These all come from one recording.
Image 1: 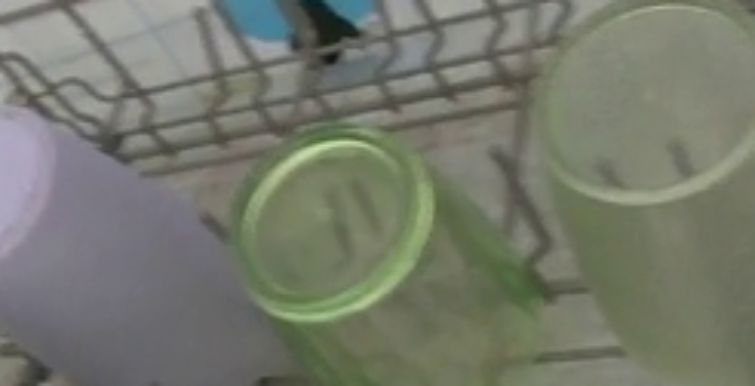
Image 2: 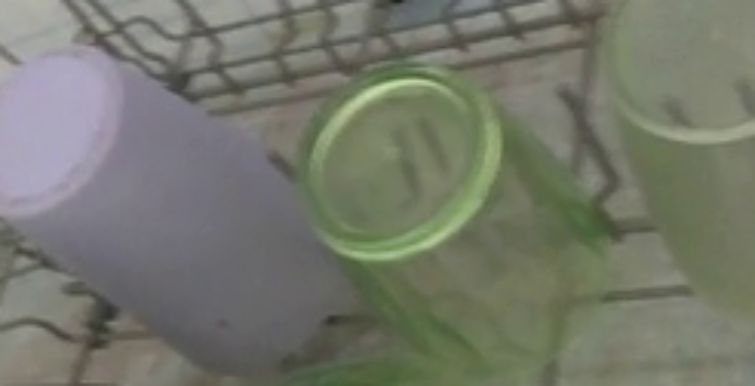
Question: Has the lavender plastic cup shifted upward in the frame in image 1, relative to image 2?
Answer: no

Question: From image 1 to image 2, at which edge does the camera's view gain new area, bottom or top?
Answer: bottom

